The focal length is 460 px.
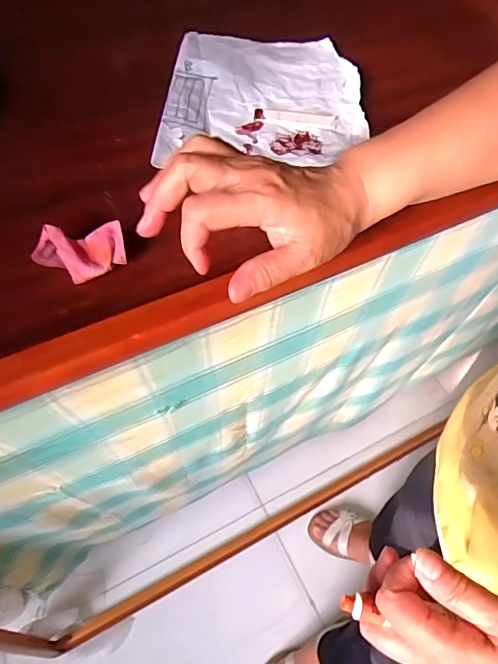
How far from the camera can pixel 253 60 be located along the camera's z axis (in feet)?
2.00

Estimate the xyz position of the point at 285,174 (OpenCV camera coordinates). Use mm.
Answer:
(23, -100, 294)

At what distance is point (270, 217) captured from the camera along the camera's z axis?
0.940ft

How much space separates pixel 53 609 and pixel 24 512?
1.776 feet

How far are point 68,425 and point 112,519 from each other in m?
0.44

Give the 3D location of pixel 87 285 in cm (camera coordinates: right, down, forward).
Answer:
(-14.6, -4.2, 41.5)

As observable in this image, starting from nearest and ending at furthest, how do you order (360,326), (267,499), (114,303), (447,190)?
(447,190), (114,303), (360,326), (267,499)

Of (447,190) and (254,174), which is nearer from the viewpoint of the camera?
(254,174)

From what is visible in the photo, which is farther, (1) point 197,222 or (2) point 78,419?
(2) point 78,419

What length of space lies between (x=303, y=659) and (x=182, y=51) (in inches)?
42.43

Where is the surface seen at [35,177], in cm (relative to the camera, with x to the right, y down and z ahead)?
(-22.0, -16.0, 47.6)

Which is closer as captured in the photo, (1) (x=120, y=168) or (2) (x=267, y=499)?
(1) (x=120, y=168)

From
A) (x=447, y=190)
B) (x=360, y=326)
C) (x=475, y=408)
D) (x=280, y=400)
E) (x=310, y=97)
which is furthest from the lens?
(x=280, y=400)

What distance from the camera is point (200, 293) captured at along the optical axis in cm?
36.6

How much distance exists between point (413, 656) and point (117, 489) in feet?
1.63

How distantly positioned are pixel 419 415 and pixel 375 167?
107.5cm

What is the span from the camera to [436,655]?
262 millimetres

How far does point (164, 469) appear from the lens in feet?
2.29

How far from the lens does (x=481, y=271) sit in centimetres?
71.1

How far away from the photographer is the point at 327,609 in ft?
3.29

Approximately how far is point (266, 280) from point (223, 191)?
6.0 centimetres

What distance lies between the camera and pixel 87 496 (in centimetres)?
64.3

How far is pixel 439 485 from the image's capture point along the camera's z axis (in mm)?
550
